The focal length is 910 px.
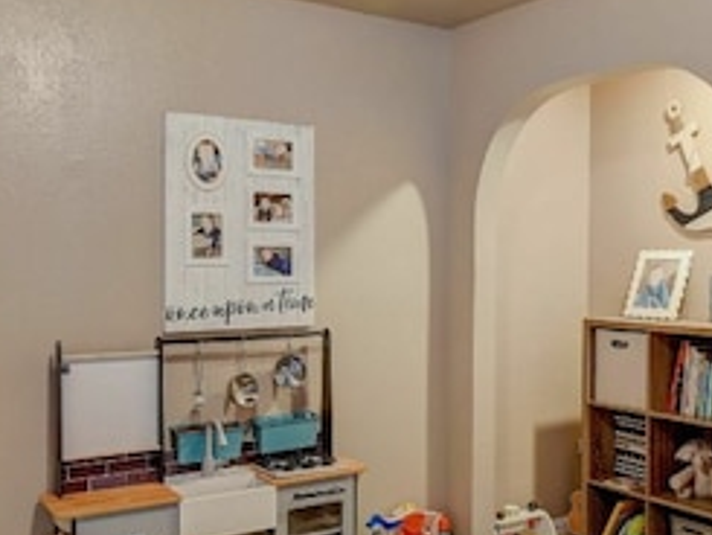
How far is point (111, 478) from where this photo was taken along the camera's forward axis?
10.7ft

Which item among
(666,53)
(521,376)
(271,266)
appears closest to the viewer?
(666,53)

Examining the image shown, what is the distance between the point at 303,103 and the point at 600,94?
62.4 inches

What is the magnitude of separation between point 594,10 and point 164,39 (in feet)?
5.14

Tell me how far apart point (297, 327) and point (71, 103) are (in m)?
1.17

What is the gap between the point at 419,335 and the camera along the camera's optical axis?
398 centimetres

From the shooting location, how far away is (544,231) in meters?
4.33

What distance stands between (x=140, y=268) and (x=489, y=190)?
148 cm

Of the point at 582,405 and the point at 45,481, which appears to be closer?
the point at 45,481

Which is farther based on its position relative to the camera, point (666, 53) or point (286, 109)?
point (286, 109)

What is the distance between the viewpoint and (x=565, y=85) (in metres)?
3.43

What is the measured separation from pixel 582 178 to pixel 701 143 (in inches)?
28.0

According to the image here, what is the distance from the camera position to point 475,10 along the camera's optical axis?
3.67 m

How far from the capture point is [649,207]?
412cm

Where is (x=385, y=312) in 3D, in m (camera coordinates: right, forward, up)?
(0.13, 3.88, -0.19)

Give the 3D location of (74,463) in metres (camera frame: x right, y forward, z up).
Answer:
(-0.95, 3.21, -0.67)

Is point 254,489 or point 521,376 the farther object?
point 521,376

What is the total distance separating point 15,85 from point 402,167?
1.55m

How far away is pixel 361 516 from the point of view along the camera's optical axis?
3.89 meters

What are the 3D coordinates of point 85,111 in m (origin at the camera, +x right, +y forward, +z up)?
(-0.93, 3.25, 0.54)

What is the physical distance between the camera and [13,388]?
317cm

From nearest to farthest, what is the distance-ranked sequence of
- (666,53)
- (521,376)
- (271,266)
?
(666,53) → (271,266) → (521,376)

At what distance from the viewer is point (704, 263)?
3836 millimetres
